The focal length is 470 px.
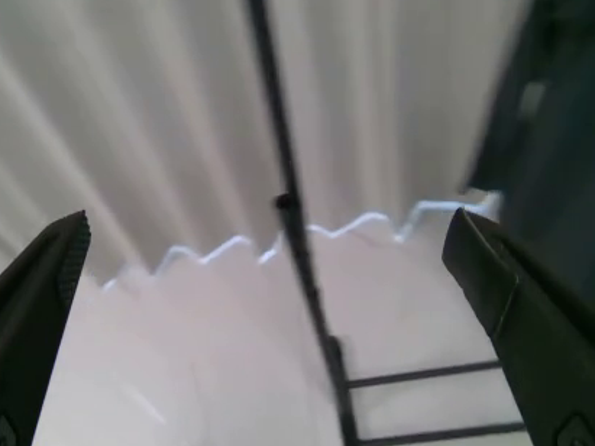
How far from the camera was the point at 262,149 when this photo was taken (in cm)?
124.2

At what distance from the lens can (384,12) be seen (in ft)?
3.307

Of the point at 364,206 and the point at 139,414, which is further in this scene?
the point at 364,206

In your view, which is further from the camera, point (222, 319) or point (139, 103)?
point (222, 319)

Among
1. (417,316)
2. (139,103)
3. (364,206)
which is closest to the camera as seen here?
(139,103)

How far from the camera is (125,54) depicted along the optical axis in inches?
38.73

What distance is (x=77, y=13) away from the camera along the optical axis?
0.905 m

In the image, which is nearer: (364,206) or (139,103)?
(139,103)

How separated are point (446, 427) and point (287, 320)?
462mm

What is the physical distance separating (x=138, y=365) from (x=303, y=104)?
837 mm

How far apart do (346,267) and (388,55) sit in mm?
589

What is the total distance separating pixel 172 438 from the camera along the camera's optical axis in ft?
3.676

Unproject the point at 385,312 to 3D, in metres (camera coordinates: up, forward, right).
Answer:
(-0.237, 1.277, 0.229)

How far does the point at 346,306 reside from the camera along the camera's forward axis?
4.288ft

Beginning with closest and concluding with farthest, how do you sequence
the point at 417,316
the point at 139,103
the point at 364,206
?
the point at 139,103 → the point at 417,316 → the point at 364,206

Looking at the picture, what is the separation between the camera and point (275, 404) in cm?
115.0

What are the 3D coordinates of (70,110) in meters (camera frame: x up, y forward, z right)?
(0.266, 1.046, -0.534)

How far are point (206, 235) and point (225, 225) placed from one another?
7.0 cm

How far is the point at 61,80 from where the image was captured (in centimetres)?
99.7

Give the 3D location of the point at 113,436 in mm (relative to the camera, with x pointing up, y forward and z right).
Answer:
(-556, 1139, -474)

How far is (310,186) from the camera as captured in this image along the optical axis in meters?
1.353

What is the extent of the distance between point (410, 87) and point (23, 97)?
893mm

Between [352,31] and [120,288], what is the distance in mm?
1017
